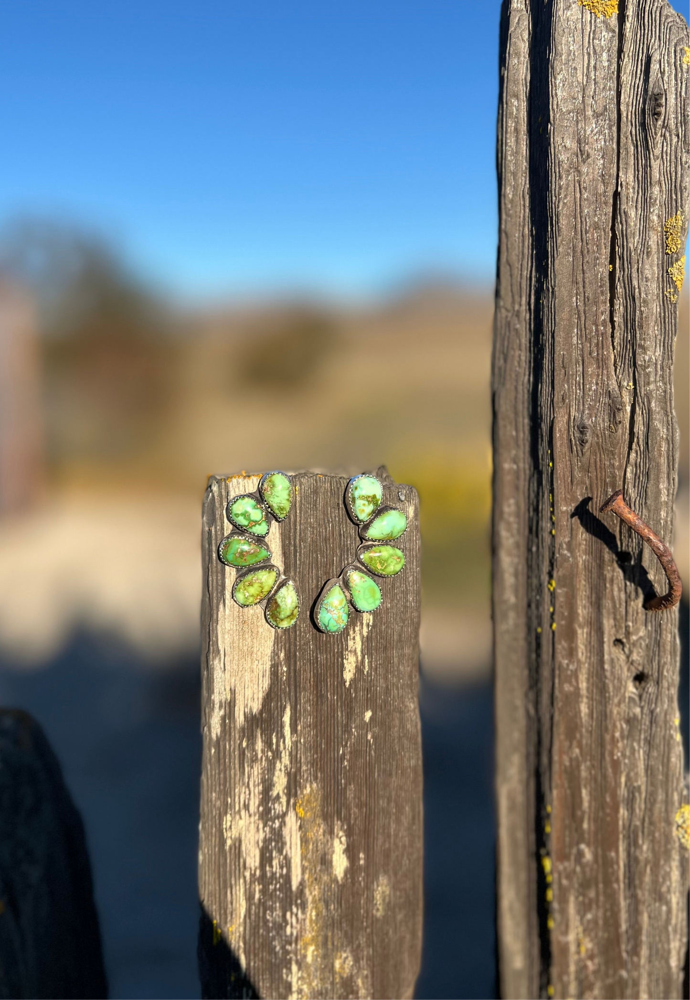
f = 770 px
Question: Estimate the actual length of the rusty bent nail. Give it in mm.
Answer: 45 mm

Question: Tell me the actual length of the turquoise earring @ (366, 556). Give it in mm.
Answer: 60 mm

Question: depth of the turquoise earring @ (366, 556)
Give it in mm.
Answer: 300 mm

